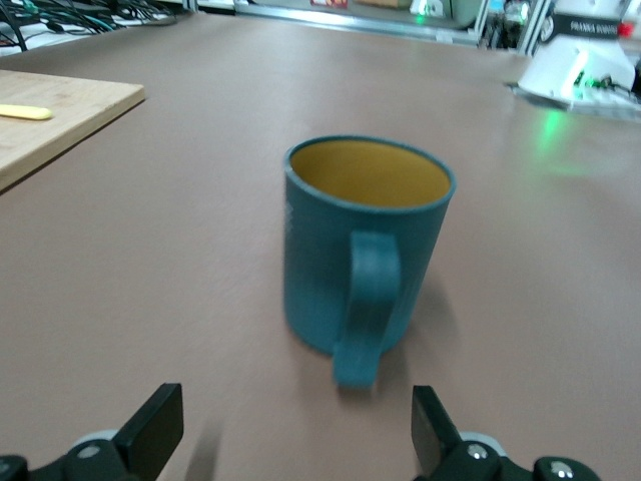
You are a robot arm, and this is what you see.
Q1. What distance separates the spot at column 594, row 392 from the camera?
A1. 8.1 inches

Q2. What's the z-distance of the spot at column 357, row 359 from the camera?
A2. 6.5 inches

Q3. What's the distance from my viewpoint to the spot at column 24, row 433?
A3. 6.4 inches

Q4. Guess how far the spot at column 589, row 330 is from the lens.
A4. 9.6 inches

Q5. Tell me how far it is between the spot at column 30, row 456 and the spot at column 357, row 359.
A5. 5.4 inches

